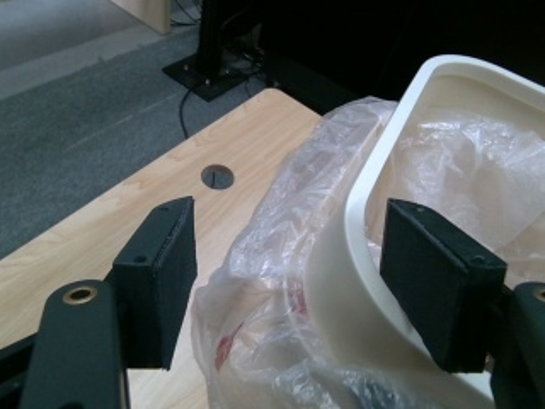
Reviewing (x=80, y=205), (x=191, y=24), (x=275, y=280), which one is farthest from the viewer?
(x=191, y=24)

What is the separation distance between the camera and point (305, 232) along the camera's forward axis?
0.146 m

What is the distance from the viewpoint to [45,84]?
60.68 inches

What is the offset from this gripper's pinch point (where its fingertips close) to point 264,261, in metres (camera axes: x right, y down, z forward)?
(-0.008, 0.014, 0.023)

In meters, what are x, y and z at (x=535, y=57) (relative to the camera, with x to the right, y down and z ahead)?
(0.751, -0.421, 1.081)

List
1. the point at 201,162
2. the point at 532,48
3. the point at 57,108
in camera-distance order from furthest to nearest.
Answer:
the point at 57,108
the point at 532,48
the point at 201,162

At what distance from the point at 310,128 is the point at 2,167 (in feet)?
3.835

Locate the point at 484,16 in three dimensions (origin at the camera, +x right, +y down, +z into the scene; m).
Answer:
(0.619, -0.551, 1.100)

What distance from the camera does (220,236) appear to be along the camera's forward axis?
48.7cm

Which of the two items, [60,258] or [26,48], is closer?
[60,258]

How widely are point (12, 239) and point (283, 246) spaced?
125.7cm

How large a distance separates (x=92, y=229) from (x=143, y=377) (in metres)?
0.193

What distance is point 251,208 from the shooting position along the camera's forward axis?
0.525 m

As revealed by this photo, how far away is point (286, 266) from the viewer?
0.135 m

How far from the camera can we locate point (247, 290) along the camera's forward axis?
133mm

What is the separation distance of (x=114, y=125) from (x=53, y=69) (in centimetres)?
46.6

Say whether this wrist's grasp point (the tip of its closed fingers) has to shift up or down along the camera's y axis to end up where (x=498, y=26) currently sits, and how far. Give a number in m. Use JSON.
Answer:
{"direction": "up", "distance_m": 0.525}

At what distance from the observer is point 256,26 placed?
1735mm

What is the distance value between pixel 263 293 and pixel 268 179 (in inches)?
17.44

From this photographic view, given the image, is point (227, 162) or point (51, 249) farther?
point (227, 162)

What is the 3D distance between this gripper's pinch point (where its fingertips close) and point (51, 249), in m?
0.414

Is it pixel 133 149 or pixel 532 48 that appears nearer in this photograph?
pixel 532 48

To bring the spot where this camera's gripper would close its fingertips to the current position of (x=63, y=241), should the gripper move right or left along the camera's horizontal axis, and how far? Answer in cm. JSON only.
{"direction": "left", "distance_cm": 25.8}

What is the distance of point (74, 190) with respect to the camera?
1253 mm

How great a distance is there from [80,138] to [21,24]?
88.3 centimetres

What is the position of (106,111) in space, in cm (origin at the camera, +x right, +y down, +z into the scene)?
(-69.7, -38.9, 151.7)

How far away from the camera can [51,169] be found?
1.285 m
